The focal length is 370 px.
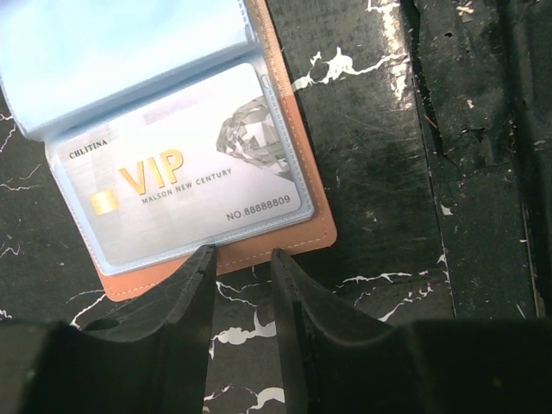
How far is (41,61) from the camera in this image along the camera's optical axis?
13.3 cm

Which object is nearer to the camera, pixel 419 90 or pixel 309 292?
pixel 309 292

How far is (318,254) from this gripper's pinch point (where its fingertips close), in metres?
0.031

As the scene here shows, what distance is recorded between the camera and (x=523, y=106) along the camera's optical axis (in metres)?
0.135

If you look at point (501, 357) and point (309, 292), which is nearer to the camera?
point (501, 357)

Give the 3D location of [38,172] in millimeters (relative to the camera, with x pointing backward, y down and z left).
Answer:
(-158, -15, 106)

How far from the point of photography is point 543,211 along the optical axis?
142 millimetres

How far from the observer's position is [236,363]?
167 millimetres

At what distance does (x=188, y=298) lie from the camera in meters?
0.089

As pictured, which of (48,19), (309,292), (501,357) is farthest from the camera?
(48,19)

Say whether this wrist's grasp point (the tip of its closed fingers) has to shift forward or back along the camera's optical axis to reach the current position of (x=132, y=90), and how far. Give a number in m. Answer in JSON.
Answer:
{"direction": "back", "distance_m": 0.018}

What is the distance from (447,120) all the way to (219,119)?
0.269ft

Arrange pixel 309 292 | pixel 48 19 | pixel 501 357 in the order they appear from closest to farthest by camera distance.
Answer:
pixel 501 357 → pixel 309 292 → pixel 48 19

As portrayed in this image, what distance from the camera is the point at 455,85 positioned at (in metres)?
0.136

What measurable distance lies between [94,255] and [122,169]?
0.137ft

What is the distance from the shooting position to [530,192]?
14.3 cm

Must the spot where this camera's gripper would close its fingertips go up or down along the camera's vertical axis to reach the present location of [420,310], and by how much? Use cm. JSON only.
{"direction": "down", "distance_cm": 2.2}

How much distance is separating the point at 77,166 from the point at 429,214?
0.138 meters

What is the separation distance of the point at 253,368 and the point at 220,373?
16 millimetres

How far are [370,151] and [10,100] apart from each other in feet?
0.453

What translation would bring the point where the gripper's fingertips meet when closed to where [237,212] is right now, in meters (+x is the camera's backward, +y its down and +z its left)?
(0.008, -0.017, 0.001)

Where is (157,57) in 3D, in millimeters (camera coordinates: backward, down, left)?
(-129, -53, 42)

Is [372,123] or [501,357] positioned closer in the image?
[501,357]

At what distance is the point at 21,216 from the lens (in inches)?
6.46

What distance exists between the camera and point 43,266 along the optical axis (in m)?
0.169

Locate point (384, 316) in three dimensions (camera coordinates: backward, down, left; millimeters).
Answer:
(-153, 44, -43)

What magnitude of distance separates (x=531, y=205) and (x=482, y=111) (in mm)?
40
